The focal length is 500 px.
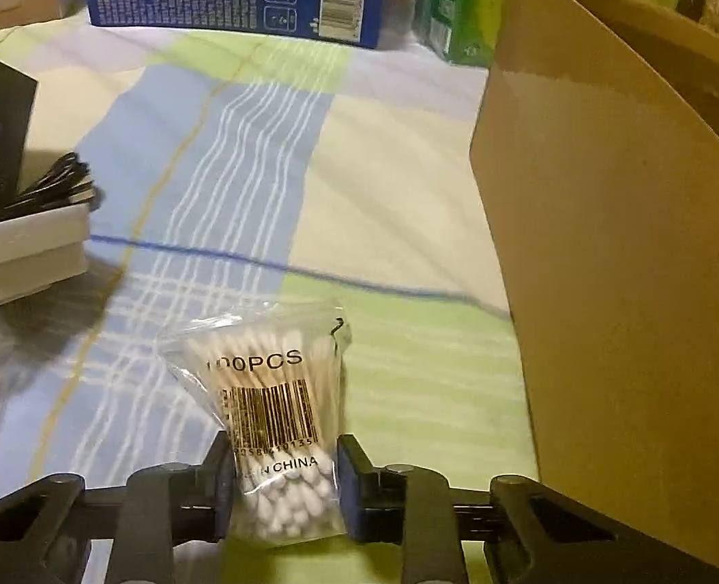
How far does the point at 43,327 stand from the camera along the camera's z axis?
187 millimetres

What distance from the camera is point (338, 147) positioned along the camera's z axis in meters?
0.290

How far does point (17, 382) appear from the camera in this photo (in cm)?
16.8

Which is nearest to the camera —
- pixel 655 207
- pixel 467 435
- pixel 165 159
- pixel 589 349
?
pixel 655 207

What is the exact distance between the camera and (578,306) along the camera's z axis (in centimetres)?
15.9

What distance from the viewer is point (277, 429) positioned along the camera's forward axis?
131mm

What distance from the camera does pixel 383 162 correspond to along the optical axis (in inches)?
11.31

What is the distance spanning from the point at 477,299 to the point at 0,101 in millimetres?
251

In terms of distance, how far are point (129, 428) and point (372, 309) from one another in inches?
4.29

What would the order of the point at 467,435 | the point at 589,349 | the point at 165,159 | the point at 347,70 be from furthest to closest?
the point at 347,70
the point at 165,159
the point at 467,435
the point at 589,349

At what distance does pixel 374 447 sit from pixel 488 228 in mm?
138

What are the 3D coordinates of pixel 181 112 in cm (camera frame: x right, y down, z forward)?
(-11.0, -11.6, 29.8)

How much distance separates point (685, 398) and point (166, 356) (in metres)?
0.166

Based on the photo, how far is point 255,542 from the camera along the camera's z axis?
12.2 cm

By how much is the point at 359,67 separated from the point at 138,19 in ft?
0.715

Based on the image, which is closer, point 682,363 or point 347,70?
point 682,363

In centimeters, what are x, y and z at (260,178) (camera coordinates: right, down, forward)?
(-5.1, -6.0, 26.2)

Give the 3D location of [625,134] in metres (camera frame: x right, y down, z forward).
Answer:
(0.079, -0.046, 0.130)

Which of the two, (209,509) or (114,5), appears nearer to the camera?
(209,509)

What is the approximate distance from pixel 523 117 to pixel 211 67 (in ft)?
0.795

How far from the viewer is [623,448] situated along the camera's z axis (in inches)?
4.79

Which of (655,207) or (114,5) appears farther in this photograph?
(114,5)

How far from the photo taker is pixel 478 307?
224mm
